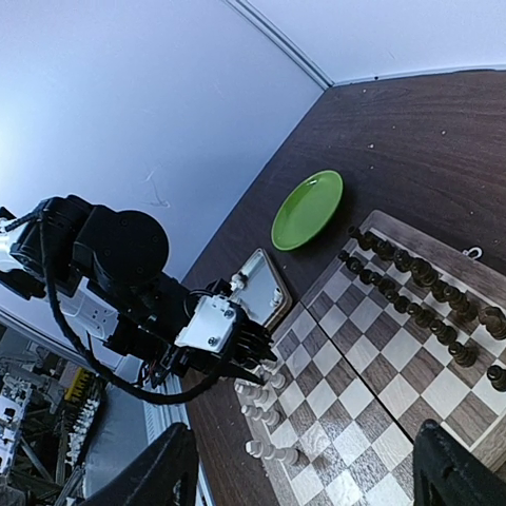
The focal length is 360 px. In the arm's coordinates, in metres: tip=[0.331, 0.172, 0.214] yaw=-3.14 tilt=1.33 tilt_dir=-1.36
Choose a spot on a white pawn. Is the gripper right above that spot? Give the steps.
White pawn: pixel (269, 416)
Where the gripper would land: (492, 482)
Gap right in the image ≈ -0.196 m
Gap up in the image ≈ 0.109 m
Image right, in the arm's axes = (cos(yaw), sin(yaw)) = (cos(-3.14), sin(-3.14)) = (-1.000, -0.002)
Image up, in the arm's axes = (-sin(yaw), cos(yaw)) = (0.002, -1.000)
Move = gap right × image right + gap up × image up = -0.196 × (-1.000, -0.002) + 0.109 × (0.002, -1.000) = (0.196, -0.109) m
New position = tip + move = (0.331, 0.172) + (0.196, -0.109) = (0.527, 0.063) m
Length of the move = √(0.196² + (-0.109)²) = 0.224 m
Lined up (within 0.02 m)? 0.224 ≥ 0.02, so no
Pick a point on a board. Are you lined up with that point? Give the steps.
Board: pixel (410, 374)
Where the gripper would land: (492, 482)
Gap right in the image ≈ -0.037 m
Gap up in the image ≈ 0.101 m
Image right, in the arm's axes = (cos(yaw), sin(yaw)) = (cos(-3.14), sin(-3.14)) = (-1.000, -0.002)
Image up, in the arm's axes = (-sin(yaw), cos(yaw)) = (0.002, -1.000)
Move = gap right × image right + gap up × image up = -0.037 × (-1.000, -0.002) + 0.101 × (0.002, -1.000) = (0.037, -0.101) m
New position = tip + move = (0.331, 0.172) + (0.037, -0.101) = (0.368, 0.071) m
Length of the move = √(0.037² + (-0.101)²) = 0.108 m
Lined up (within 0.02 m)? 0.108 ≥ 0.02, so no
